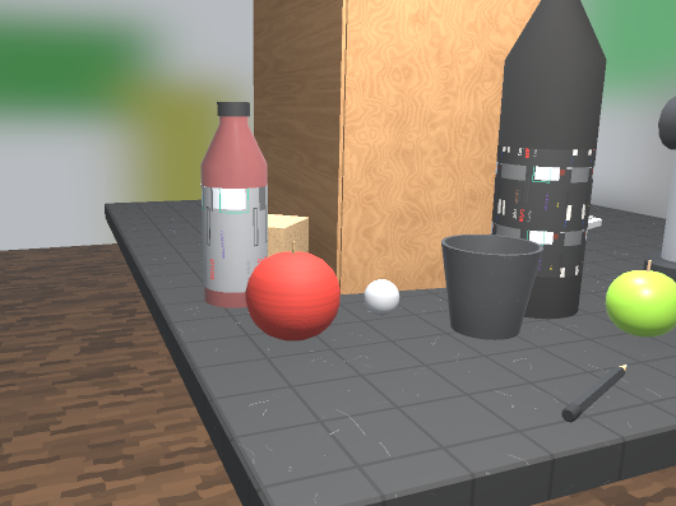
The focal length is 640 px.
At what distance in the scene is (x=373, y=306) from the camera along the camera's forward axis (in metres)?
0.58

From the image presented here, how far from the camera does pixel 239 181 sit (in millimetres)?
581

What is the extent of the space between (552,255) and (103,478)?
164.4 centimetres

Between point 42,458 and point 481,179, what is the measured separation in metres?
1.76

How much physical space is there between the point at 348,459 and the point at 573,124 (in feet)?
1.19

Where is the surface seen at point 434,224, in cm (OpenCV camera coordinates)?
(10.0, -2.9, 67.2)

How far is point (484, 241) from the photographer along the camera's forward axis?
0.59m

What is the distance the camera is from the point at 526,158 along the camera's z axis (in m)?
0.57

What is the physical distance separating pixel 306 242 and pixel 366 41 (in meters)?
0.22

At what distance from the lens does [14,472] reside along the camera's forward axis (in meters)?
1.84

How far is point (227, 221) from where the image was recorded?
1.930 feet

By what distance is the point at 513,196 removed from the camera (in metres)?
0.59

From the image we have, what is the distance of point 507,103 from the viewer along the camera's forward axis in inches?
23.09

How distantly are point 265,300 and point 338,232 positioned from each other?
17.2 cm

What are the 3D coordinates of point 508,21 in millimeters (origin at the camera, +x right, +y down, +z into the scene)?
(170, -232, 646)

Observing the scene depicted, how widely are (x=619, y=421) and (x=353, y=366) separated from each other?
7.13 inches

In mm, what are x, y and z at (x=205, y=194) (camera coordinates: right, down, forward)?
(-122, -54, 593)

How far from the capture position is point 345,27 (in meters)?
0.60
